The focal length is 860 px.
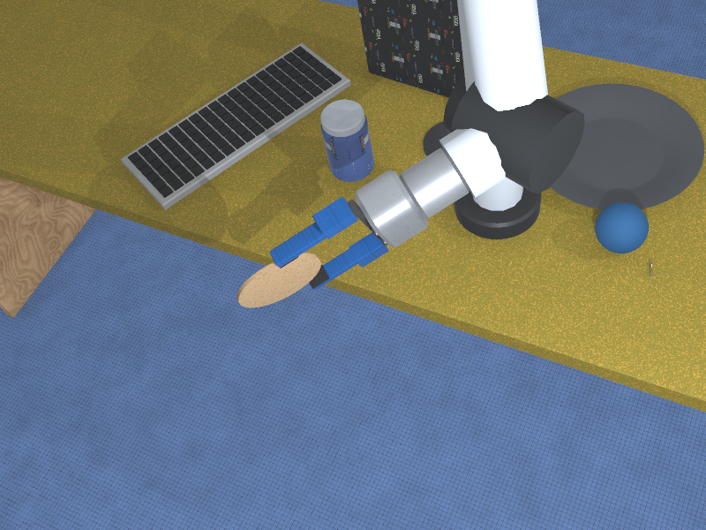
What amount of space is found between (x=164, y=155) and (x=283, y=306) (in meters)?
0.702

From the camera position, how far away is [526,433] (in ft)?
5.616

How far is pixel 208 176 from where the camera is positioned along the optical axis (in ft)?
4.247

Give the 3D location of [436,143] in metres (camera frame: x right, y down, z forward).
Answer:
(0.124, -0.180, 1.279)

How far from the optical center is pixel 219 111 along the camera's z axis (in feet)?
4.464

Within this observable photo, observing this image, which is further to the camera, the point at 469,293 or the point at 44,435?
the point at 44,435

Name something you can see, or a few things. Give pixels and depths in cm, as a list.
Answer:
- keyboard [234, 124]: 133.9 cm
- plate [630, 147]: 122.5 cm
- ball [621, 227]: 108.3 cm
- jar [347, 140]: 118.6 cm

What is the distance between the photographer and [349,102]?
47.26 inches

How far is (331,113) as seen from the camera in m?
1.193

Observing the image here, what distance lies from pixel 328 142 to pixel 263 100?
21.3 cm

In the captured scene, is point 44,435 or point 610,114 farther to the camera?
point 44,435

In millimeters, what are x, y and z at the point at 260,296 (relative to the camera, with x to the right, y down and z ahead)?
(-97, 33, 903)

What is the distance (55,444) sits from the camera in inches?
72.38

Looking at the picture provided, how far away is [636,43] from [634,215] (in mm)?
1363

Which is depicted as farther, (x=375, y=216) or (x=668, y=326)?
(x=668, y=326)

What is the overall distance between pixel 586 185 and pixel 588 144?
7.8cm

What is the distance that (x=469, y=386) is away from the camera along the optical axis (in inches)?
70.31

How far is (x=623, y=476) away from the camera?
5.371ft
